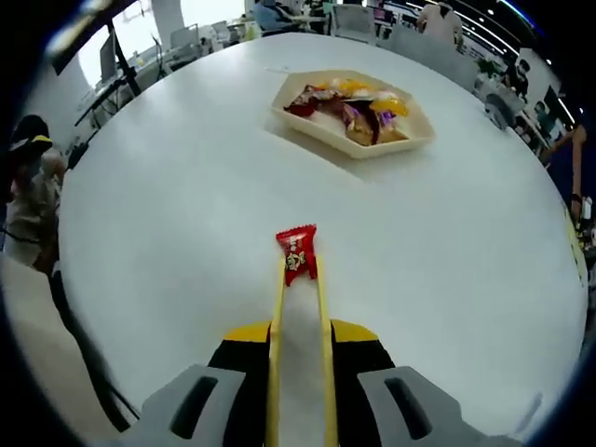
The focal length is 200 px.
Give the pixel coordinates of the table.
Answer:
(168, 233)

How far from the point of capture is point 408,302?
0.430 ft

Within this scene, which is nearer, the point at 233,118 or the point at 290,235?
the point at 290,235

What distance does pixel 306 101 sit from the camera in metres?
0.21

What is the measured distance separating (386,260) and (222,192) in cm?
15.8

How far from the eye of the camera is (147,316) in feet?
0.40

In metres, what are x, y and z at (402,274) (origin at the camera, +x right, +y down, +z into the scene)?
(0.081, 0.035, 0.141)

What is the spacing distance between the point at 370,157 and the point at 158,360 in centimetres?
28.5

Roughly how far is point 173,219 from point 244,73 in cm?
36.1

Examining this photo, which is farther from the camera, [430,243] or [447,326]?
[430,243]

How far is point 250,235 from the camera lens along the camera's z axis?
15.5cm

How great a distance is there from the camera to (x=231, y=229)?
0.16 m

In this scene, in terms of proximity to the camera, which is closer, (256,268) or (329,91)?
(256,268)

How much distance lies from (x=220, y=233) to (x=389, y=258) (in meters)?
0.14

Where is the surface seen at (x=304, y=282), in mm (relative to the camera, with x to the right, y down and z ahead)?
(2, 38, 140)

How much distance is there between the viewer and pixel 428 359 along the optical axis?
108 mm

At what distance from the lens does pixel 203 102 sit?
0.26 metres

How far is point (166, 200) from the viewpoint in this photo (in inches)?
6.73

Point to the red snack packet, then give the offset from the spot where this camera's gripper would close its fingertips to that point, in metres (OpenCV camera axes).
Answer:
(298,253), offset (-0.013, -0.038, 0.014)

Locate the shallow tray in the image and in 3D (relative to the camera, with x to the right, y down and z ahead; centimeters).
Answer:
(410, 142), at (11.0, -8.9, 16.4)
